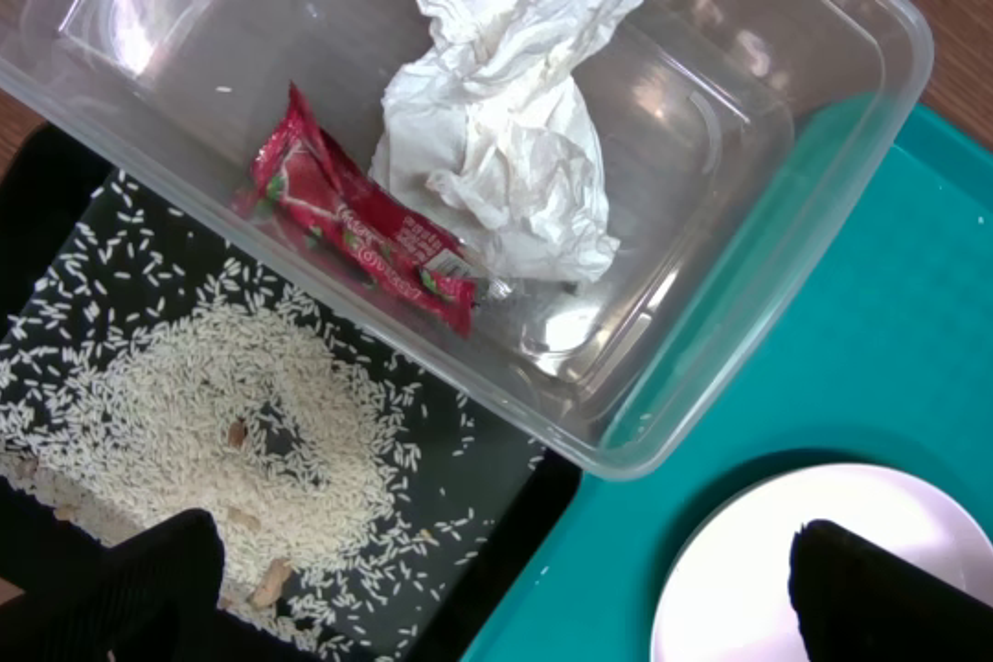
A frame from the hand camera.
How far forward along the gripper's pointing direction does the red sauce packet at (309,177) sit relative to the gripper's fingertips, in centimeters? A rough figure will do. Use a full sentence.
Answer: Measured along the approach axis, the fingertips are short of the red sauce packet at (309,177) by 18 centimeters.
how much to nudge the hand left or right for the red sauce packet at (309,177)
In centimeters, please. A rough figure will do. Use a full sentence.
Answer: Lining my fingers up with the red sauce packet at (309,177) takes a sideways move of 8 centimeters to the left.
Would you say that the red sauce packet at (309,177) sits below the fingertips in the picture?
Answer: No.
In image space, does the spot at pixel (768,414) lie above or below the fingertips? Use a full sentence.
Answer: In the picture, the spot at pixel (768,414) is above the fingertips.
